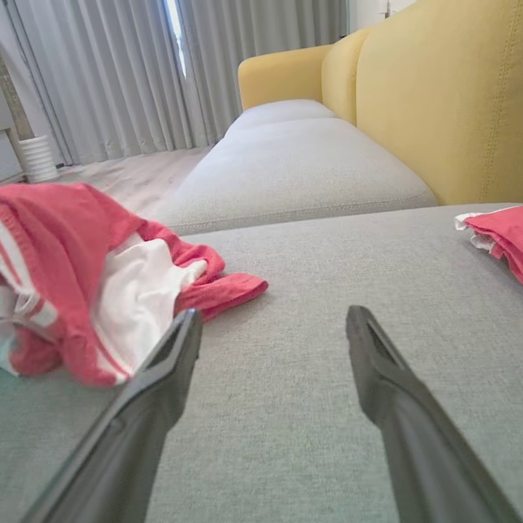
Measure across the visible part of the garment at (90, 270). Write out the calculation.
Actual span ≈ 15.2 cm
Endpoints: (39, 373), (122, 208)
Span in pixels = √((122 − 39)² + (373 − 208)²) = 185 px
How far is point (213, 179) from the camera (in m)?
0.778
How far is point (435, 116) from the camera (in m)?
0.679
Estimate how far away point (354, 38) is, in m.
1.537
